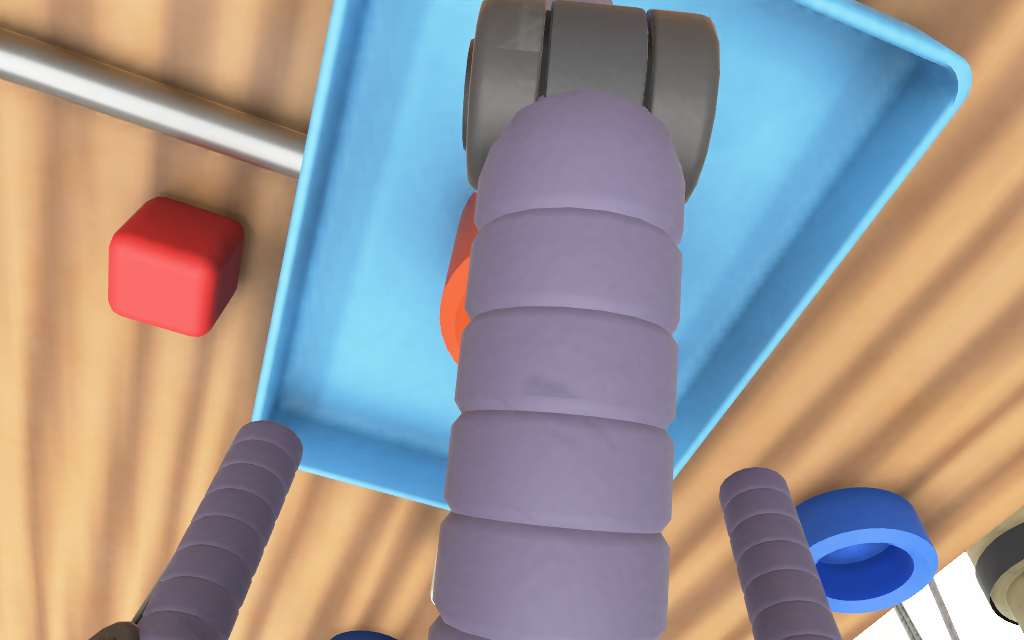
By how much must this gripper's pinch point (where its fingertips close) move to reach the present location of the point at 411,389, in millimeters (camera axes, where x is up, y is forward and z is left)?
(-17, 105, 36)

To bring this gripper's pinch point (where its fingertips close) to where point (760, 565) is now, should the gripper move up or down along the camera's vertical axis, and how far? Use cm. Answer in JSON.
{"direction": "down", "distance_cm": 3.8}

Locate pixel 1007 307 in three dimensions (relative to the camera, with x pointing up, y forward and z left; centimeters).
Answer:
(0.4, 20.9, -14.6)

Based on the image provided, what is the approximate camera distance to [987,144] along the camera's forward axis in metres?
0.180

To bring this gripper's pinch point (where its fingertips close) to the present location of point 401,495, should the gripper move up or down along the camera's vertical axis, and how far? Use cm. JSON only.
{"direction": "down", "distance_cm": 5.2}

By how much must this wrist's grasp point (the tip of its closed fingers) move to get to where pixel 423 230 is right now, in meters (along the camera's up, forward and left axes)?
(0.031, 0.069, 0.027)

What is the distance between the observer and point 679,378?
0.227 meters

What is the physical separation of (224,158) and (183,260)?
0.031 m

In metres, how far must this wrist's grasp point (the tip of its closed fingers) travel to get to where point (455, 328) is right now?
0.040

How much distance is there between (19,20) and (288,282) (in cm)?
9.0

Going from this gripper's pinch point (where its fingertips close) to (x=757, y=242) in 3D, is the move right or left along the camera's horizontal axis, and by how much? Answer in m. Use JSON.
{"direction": "right", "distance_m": 0.066}

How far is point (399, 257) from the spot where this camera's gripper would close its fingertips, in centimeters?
8.6

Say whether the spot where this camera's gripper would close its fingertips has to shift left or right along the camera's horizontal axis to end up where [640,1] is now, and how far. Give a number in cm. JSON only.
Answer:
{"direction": "right", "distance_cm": 2.7}

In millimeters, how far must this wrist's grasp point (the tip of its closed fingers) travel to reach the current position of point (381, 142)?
84

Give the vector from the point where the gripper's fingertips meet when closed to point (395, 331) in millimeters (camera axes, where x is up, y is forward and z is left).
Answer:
(3, 91, 39)

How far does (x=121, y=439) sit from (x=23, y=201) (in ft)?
0.322

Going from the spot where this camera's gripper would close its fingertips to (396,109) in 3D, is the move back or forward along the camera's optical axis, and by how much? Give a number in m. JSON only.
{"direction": "forward", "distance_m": 0.048}

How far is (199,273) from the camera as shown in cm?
18.3

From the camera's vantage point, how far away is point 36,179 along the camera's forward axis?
200 millimetres

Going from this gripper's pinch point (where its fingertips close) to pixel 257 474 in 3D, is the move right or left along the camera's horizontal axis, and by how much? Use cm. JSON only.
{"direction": "left", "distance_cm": 5.0}
